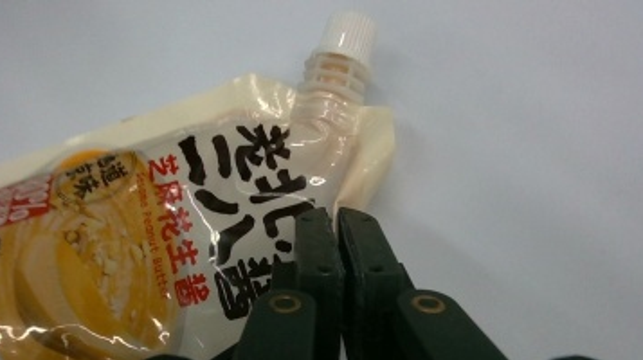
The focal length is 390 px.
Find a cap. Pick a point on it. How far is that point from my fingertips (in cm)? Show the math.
Where the fingertips would meet: at (329, 238), depth ≈ 11.2 cm
Cap: at (350, 27), depth ≈ 12.6 cm
Ahead = object depth - fingertip depth = 12.6 - 11.2 = 1.4 cm
Right of the fingertips ≈ 0.8 cm
Down from the fingertips ≈ -6.7 cm
Total distance = √(ahead² + right² + down²) = √(1.4² + 0.8² + (-6.7)²) = 6.9 cm
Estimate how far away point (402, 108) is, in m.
0.136
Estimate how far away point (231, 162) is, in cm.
11.9
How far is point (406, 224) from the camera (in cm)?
12.0
